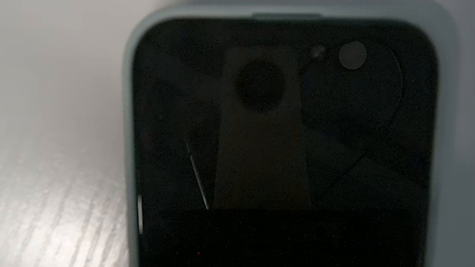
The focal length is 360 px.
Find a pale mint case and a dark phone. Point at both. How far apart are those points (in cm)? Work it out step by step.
Pale mint case: pixel (267, 7), depth ≈ 9.3 cm
Dark phone: pixel (286, 112), depth ≈ 8.9 cm
Difference across the image ≈ 2.6 cm
Depth difference = 9.3 − 8.9 = 0.4 cm
Distance = √(difference across the image² + depth difference²) = √(2.6² + 0.4²) = 2.6 cm
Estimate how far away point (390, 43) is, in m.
0.087
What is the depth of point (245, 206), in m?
0.091
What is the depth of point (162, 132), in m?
0.089
